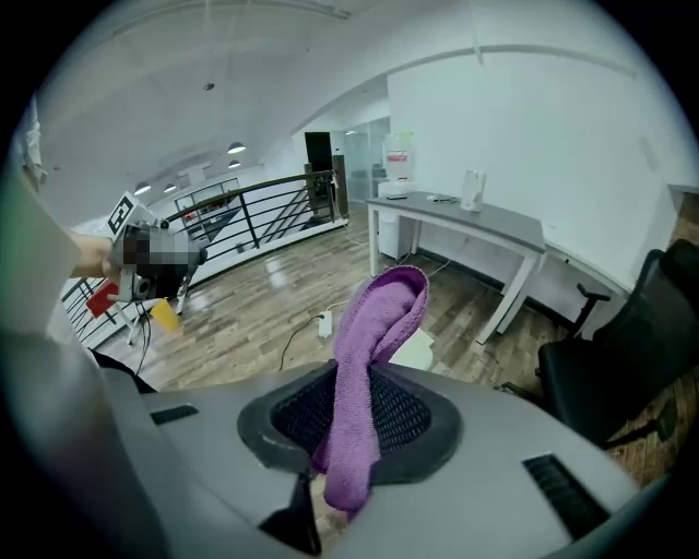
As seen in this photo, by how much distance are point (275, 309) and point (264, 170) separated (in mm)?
4828

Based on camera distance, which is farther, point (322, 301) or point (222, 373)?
point (322, 301)

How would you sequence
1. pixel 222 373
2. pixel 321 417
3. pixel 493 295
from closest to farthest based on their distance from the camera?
1. pixel 321 417
2. pixel 222 373
3. pixel 493 295

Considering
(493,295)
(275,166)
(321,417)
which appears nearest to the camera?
(321,417)

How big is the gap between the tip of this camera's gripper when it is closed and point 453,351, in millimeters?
1137

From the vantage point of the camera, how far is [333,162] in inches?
98.33

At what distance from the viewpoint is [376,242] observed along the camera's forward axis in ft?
4.774

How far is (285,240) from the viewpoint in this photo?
2.540 meters

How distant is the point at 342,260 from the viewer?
78.33 inches

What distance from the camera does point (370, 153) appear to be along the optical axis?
302.7cm

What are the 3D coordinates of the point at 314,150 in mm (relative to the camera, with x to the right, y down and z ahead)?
(-1089, -3718, 3908)

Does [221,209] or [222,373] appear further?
[221,209]

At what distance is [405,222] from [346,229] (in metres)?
1.358

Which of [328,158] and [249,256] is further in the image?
[328,158]

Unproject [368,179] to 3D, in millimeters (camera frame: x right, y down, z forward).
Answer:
(363, -2286, 3370)

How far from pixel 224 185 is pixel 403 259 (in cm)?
522.5

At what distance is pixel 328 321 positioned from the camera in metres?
1.214

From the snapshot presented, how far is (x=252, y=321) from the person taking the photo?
129.9 centimetres

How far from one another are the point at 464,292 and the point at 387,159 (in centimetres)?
147.8

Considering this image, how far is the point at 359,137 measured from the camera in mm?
2995

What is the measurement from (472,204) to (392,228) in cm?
93.2

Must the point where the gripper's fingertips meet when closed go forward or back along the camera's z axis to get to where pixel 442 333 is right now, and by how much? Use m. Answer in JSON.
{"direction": "forward", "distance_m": 0.945}

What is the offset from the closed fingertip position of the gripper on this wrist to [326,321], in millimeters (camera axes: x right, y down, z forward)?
(-192, 251, 1110)

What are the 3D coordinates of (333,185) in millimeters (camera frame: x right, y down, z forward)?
(-338, -1732, 2724)

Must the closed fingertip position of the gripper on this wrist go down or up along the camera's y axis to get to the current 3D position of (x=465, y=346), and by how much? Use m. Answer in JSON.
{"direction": "down", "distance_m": 0.387}

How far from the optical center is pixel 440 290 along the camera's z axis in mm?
1405

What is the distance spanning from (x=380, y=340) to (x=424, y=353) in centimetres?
57.1
